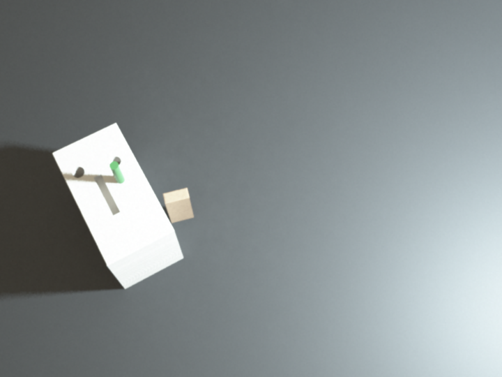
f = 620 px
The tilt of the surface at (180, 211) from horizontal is 90 degrees.
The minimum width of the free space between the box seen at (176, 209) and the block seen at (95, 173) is 0.006m.
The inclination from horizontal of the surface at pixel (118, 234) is 0 degrees.
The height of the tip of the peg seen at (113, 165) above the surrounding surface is 0.028m.
